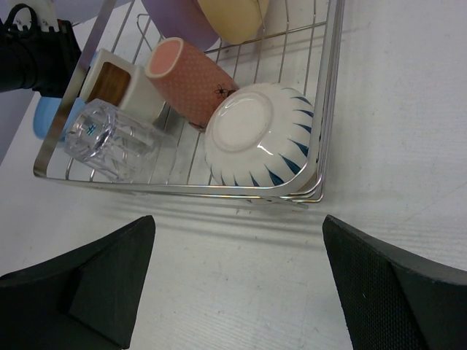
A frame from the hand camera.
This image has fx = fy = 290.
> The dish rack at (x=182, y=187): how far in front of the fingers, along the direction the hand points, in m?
0.044 m forward.
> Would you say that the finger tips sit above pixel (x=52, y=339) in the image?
Yes.
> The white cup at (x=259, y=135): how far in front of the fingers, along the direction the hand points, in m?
0.082 m forward.
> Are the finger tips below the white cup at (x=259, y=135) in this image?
Yes.
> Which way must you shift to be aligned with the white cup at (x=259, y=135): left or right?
That's right.
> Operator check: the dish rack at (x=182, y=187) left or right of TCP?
For the dish rack at (x=182, y=187), it's left.
